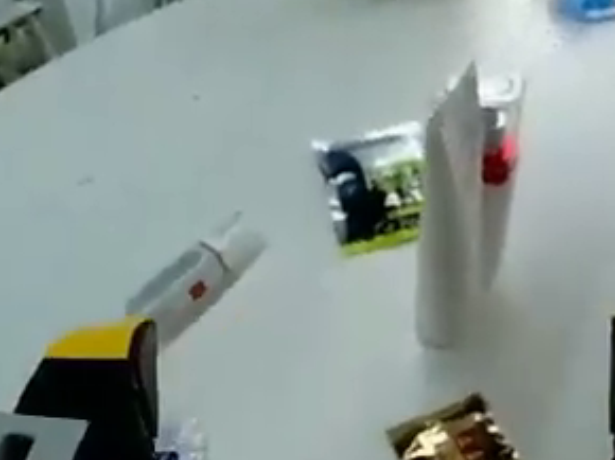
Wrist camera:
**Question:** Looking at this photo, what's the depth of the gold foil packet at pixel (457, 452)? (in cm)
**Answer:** 22.6 cm

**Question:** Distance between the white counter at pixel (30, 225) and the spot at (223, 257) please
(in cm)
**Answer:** 26.4 cm

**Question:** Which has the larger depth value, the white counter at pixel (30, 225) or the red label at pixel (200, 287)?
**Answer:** the white counter

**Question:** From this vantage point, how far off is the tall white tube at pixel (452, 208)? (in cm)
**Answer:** 17.0 cm

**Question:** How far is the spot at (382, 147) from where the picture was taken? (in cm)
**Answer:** 44.1 cm

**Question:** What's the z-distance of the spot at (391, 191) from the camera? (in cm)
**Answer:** 38.9 cm

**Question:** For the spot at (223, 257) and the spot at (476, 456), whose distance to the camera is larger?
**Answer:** the spot at (223, 257)

